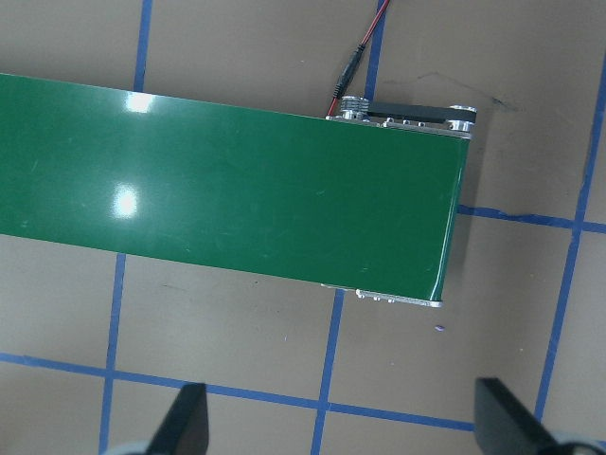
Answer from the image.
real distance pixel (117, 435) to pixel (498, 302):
454 millimeters
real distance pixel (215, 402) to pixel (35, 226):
264 millimeters
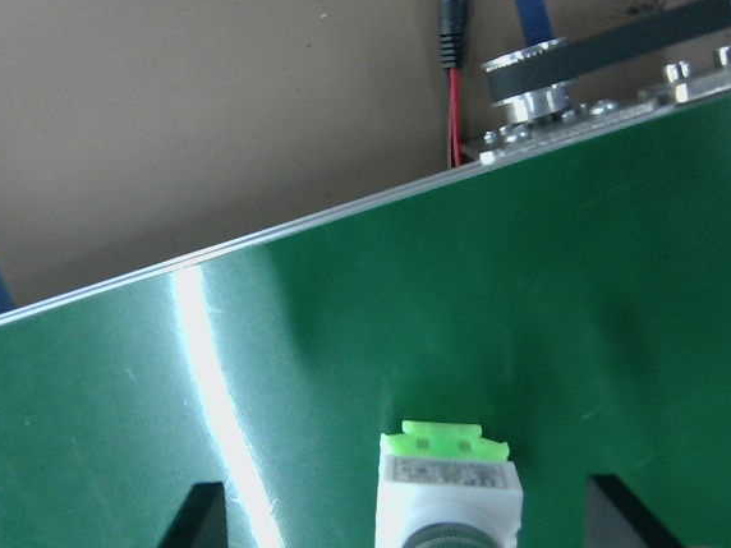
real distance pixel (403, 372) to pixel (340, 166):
92 millimeters
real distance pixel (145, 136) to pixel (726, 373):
218 millimeters
